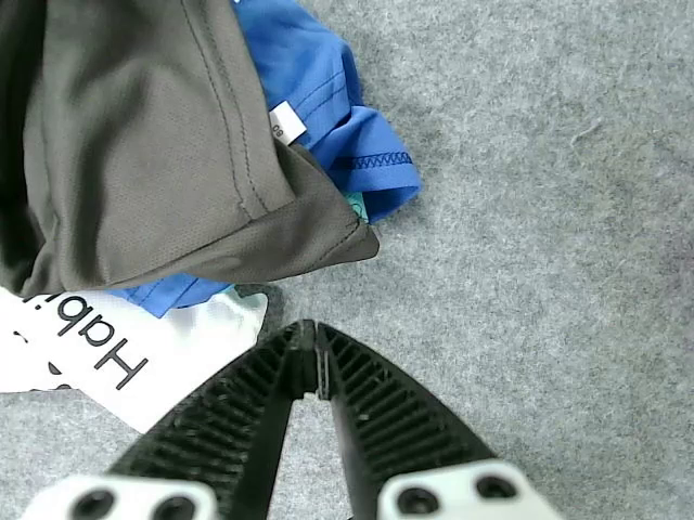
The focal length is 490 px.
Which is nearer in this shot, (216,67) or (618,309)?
(216,67)

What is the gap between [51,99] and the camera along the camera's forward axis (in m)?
0.173

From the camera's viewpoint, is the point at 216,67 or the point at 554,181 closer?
the point at 216,67

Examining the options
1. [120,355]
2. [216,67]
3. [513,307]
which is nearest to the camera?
[216,67]

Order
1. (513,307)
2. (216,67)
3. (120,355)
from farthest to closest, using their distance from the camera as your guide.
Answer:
(513,307), (120,355), (216,67)

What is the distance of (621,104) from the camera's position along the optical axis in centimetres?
24.7

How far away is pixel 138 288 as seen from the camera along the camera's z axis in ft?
0.689

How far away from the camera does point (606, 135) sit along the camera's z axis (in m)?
0.249

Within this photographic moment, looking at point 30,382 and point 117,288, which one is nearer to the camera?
point 117,288

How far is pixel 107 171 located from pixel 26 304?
87 millimetres

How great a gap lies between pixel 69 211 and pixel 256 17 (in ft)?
0.356

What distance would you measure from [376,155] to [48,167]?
0.131 m

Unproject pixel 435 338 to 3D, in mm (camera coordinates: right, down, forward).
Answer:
(56, 46, 270)

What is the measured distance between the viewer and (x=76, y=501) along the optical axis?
69mm

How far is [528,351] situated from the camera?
0.875 feet

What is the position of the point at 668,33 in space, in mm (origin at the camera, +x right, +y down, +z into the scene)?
(164, -109, 241)

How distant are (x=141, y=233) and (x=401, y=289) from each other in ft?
0.457

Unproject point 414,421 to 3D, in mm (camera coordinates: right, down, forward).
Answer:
(15, 31, 92)

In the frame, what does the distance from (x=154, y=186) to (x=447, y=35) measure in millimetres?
164

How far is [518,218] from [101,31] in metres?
0.206

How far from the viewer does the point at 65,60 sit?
171 mm

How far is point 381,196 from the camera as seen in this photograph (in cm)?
24.4

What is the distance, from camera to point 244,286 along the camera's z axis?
0.899ft
